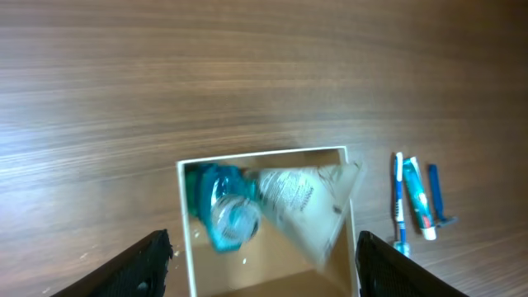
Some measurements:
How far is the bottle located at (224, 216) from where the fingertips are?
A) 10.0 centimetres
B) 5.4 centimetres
A
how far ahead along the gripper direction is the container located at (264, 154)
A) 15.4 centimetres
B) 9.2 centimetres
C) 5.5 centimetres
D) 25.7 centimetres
D
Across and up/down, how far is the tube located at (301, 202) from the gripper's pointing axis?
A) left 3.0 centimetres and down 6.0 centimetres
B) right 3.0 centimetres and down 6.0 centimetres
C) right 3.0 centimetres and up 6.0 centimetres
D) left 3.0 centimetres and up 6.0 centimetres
B
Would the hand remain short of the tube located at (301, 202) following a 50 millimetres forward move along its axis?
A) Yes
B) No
A
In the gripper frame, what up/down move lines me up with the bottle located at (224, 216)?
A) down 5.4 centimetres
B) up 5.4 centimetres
A
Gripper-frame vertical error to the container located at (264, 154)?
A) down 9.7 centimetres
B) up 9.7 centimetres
A
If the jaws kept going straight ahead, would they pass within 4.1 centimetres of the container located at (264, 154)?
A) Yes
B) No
B
